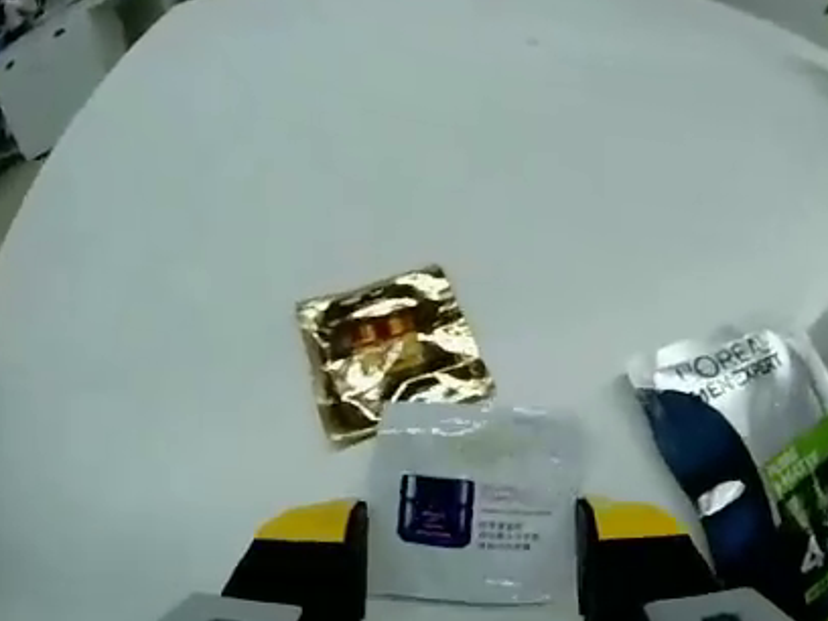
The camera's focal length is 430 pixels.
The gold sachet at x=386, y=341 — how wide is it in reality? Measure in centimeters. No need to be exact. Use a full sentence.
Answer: The estimated width of the gold sachet at x=386, y=341 is 6 cm.
